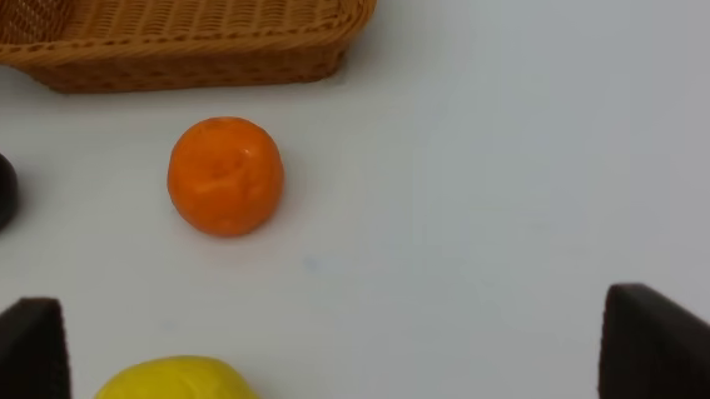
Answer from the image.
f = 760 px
- Is the orange at x=226, y=176 less than 1 in wide? Return a boolean.
= false
- Considering only horizontal position, should the lemon be moved right or left to be centred in the frame?
= right
- With the wrist camera held in place, toward which side should the orange at x=226, y=176 be moved to centre it horizontally in the image?
= right
- Which direction in the image, down or up, should the orange at x=226, y=176 be moved toward the lemon?
= down
